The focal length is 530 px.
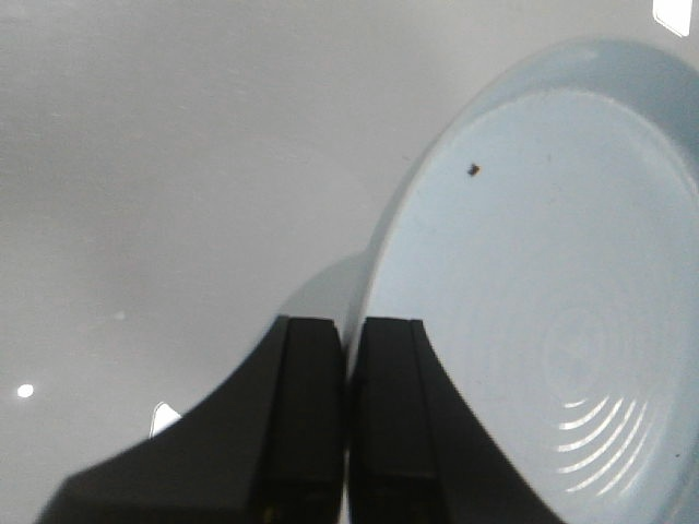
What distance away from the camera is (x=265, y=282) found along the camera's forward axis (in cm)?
21.4

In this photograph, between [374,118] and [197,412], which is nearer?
[197,412]

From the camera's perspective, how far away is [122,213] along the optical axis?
0.603ft

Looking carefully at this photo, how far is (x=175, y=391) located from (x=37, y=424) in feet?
0.142

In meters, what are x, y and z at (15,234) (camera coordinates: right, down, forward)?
(-0.103, -0.001, 0.167)

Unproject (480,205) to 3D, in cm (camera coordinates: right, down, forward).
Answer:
(3.5, -0.9, 14.6)

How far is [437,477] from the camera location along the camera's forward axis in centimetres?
7.1

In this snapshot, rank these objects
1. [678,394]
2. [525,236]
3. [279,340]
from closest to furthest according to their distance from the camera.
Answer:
1. [279,340]
2. [525,236]
3. [678,394]

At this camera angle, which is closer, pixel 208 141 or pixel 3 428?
pixel 3 428

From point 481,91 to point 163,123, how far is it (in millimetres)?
161

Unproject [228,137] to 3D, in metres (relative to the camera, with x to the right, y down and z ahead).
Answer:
(-0.046, -0.038, 0.204)

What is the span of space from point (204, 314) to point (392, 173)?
106 millimetres

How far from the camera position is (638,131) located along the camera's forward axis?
6.62 inches

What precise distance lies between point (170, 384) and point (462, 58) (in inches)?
7.97

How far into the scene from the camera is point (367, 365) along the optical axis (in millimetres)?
97

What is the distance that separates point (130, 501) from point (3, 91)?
0.496 ft

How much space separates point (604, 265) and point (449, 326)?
0.058 meters

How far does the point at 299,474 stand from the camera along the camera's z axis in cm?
7.2

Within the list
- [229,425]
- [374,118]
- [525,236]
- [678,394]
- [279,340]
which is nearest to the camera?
[229,425]

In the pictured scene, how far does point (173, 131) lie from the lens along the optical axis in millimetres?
192

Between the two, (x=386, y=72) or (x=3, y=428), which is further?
(x=386, y=72)

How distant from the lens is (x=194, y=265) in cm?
19.8

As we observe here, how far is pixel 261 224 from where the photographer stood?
0.212 meters
